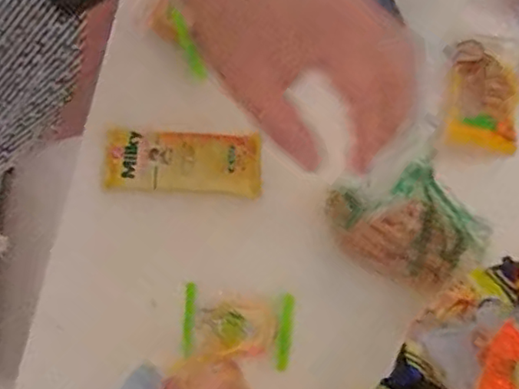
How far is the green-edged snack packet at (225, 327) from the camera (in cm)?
41.9
